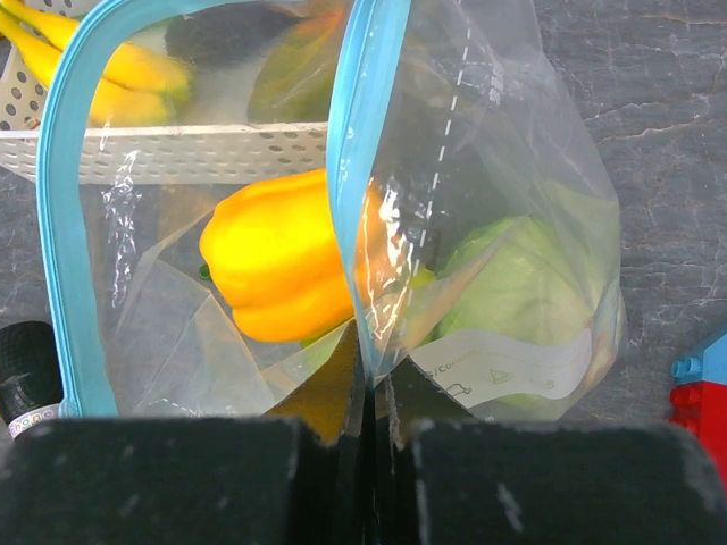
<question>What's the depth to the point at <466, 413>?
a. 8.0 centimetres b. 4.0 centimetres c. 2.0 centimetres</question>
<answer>a</answer>
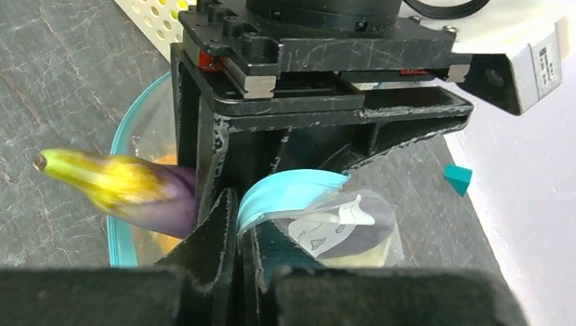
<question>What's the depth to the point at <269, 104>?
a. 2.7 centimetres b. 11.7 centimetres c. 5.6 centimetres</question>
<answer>b</answer>
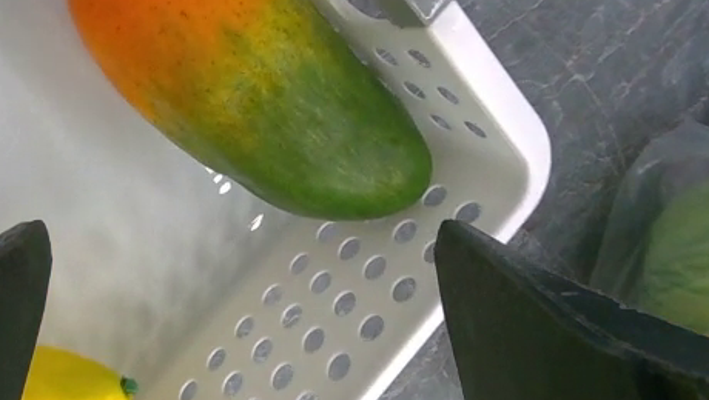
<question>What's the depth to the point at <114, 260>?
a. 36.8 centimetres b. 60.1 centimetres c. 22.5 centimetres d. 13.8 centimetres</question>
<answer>c</answer>
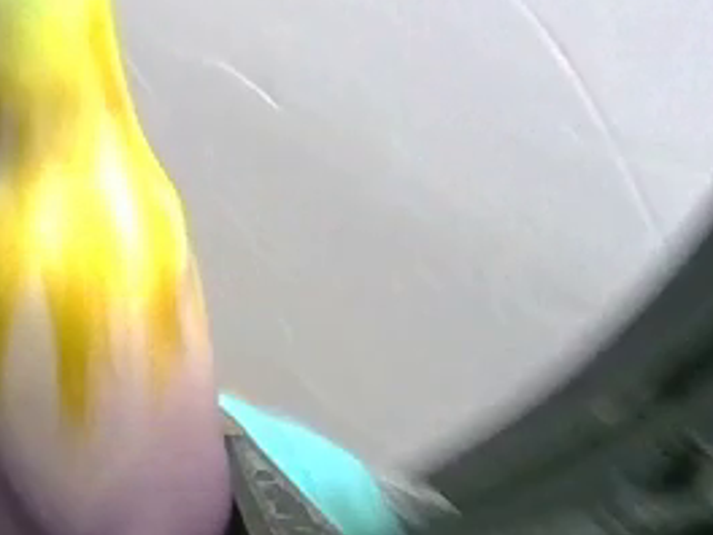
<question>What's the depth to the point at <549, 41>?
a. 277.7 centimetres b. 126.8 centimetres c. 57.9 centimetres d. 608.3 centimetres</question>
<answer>c</answer>
